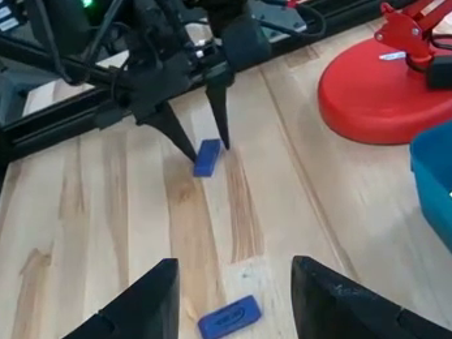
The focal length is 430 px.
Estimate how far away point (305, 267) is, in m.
0.100
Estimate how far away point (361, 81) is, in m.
0.414
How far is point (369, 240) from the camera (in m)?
0.337
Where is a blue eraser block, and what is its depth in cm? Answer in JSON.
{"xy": [240, 313], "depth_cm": 32.8}
